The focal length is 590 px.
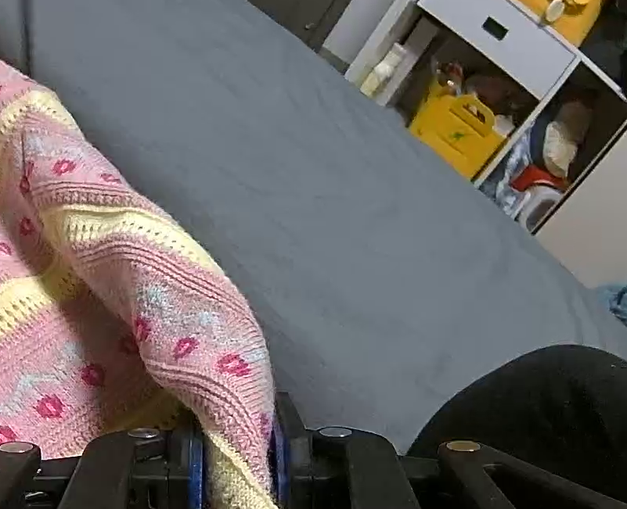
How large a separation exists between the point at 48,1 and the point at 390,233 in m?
0.290

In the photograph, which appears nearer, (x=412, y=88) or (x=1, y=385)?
(x=1, y=385)

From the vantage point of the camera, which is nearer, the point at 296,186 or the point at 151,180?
the point at 151,180

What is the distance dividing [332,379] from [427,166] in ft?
1.122

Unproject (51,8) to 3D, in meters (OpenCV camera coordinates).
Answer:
(-0.178, -0.175, 0.364)

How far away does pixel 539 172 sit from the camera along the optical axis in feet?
5.774

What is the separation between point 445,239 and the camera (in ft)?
1.461

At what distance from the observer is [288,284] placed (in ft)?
0.939

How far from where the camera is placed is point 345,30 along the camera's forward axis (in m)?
2.065

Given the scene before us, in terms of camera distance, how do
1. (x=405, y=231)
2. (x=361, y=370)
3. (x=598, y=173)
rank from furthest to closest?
1. (x=598, y=173)
2. (x=405, y=231)
3. (x=361, y=370)

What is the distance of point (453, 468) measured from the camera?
0.291 ft

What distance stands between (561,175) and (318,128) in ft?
4.941

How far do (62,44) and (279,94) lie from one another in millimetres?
186

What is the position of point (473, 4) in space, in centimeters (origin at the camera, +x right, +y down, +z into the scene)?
(46.8, -70.3, 155.0)

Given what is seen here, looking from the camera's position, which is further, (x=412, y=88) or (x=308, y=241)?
(x=412, y=88)

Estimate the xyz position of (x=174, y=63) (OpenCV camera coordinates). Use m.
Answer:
(-0.095, -0.136, 0.400)

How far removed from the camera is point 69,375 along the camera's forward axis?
15.8 cm

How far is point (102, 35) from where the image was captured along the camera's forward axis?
37.4cm

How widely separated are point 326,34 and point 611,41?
40.43 inches

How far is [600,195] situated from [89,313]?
1688mm

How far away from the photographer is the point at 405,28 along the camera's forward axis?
1.677 metres

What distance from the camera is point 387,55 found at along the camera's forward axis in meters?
1.728

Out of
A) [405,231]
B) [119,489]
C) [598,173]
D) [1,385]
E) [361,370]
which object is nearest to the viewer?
[119,489]
